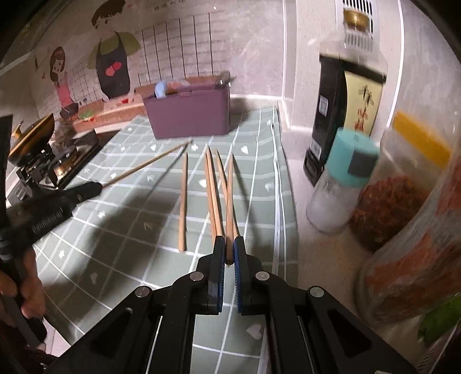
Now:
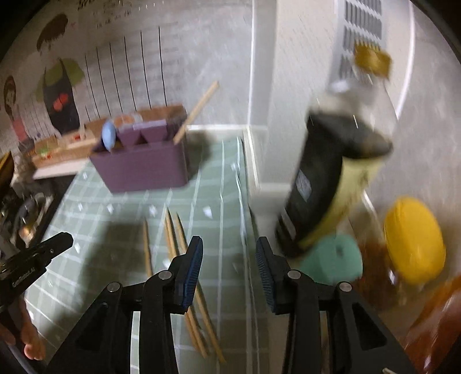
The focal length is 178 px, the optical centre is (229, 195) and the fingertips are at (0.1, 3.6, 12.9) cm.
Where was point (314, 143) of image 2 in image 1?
[324, 72]
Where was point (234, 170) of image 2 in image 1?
[269, 124]
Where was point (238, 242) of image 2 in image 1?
[271, 169]
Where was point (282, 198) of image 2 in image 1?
[309, 138]
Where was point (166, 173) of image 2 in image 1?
[210, 119]
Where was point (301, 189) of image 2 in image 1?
[322, 108]
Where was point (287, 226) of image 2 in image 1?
[313, 151]
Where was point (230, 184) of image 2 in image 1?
[265, 134]
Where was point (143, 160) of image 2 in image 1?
[190, 105]
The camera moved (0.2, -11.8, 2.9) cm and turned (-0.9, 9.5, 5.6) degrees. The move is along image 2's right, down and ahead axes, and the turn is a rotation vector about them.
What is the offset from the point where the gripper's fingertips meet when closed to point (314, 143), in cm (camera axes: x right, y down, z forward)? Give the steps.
In image 1: (324, 72)
Lens distortion: too large to triangulate
Depth by eye ≈ 13.5 cm
Right of the camera ≈ 7.2 cm
Down from the camera ≈ -4.4 cm
Offset = (right, down, depth) - fingertips = (7.2, -4.4, 13.5) - (0.1, 3.6, 12.9) = (7.1, -8.0, 0.6) cm
Between the fingers? no
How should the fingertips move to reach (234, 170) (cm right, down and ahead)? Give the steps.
In image 1: (269, 124)
Lens distortion: too large to triangulate
Depth by eye ≈ 33.6 cm
Right of the camera = (x - centre x) * depth / focal length = (234 - 229) * 33.6 / 178 = 0.9 cm
Down from the camera = (y - centre y) * depth / focal length = (170 - 195) * 33.6 / 178 = -4.7 cm
Offset = (right, down, depth) - fingertips = (0.9, -4.7, 33.6) - (0.1, 3.6, 12.9) = (0.8, -8.3, 20.7) cm
Between the fingers? no
